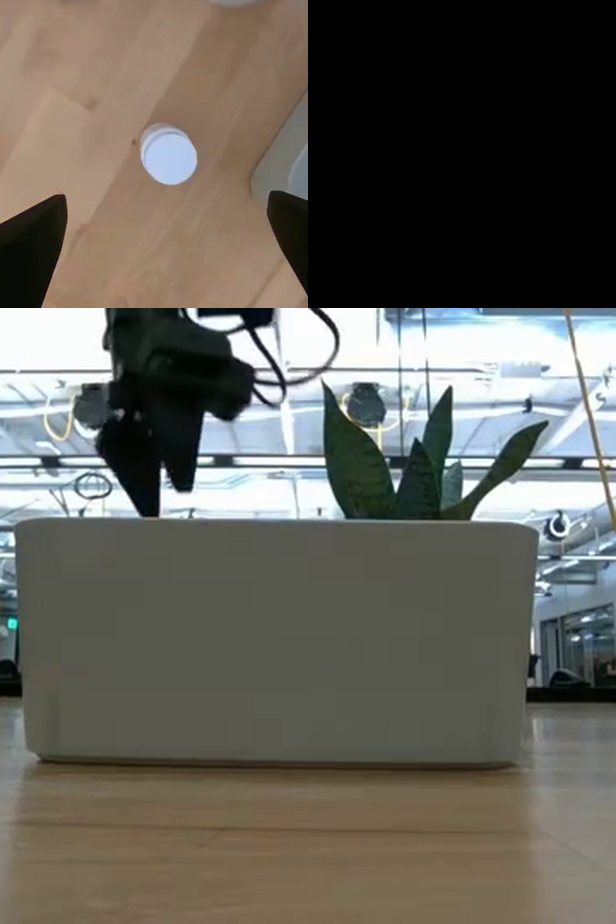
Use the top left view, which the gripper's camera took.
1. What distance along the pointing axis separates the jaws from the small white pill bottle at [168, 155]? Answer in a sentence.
The forward distance from the fingertips along the gripper's axis to the small white pill bottle at [168, 155] is 84 mm.
